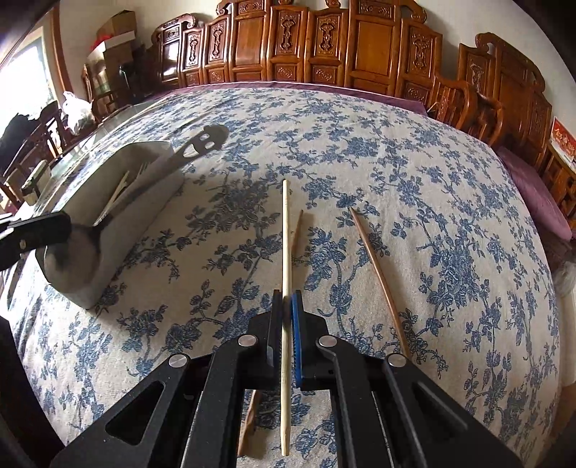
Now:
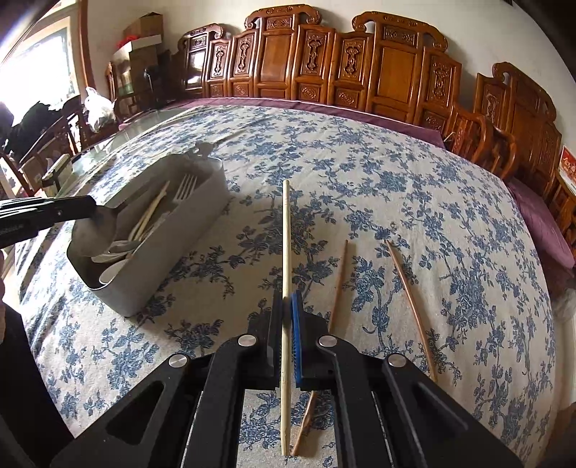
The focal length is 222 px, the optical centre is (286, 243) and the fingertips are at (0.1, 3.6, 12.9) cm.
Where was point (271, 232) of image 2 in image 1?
[221, 209]
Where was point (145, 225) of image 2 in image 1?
[103, 218]
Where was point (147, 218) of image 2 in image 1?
[106, 211]
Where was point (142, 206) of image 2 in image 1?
[100, 201]
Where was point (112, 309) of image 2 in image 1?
[77, 304]
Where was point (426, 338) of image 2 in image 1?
[399, 321]
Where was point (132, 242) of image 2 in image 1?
[92, 238]
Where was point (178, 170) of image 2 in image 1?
[136, 159]
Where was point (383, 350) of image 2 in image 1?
[344, 337]
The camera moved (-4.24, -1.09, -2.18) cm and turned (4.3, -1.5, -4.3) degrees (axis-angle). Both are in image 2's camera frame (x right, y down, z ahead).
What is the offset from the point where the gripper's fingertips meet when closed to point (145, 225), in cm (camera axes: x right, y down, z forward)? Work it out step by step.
Match in image 1: (103, 218)
Lens distortion: too large to triangulate
Depth: about 24.1 cm
Right of the camera: about -18.0 cm
Down from the camera: about -2.3 cm
Offset = (right, down, depth) - fingertips = (-18.0, -2.3, 24.1) - (0.1, 3.6, 12.9) = (-18.1, -5.9, 11.2) cm
Is that point where the fingertips would close? no
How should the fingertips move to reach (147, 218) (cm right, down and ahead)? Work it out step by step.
Match in image 1: (106, 211)
Lens distortion: too large to triangulate
Depth: about 24.7 cm
Right of the camera: about -18.1 cm
Down from the camera: about -3.2 cm
Offset = (right, down, depth) - fingertips = (-18.1, -3.2, 24.7) - (0.1, 3.6, 12.9) = (-18.2, -6.8, 11.8) cm
Is that point where the fingertips would close? no
